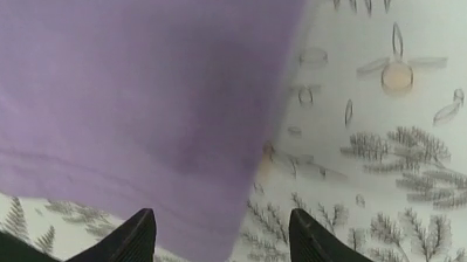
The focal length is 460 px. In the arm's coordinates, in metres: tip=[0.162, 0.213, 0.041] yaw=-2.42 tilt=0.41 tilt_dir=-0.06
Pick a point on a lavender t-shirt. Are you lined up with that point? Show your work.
Lavender t-shirt: at (105, 19)
Going straight down, the gripper lands at: (244, 169)
Offset right in the image ≈ -0.048 m
Offset up in the image ≈ 0.053 m
Image right, in the arm's axes = (cos(yaw), sin(yaw)) = (cos(-2.42), sin(-2.42)) = (-0.751, -0.661)
Image up, in the arm's axes = (-sin(yaw), cos(yaw)) = (0.661, -0.751)
Move = offset right × image right + offset up × image up = -0.048 × (-0.751, -0.661) + 0.053 × (0.661, -0.751) = (0.071, -0.008) m
Target = tip + move = (0.162, 0.213) + (0.071, -0.008) = (0.233, 0.205) m
Distance to move = √(0.071² + (-0.008)²) = 0.071 m
Lined up (within 0.02 m)? 0.071 ≥ 0.02, so no
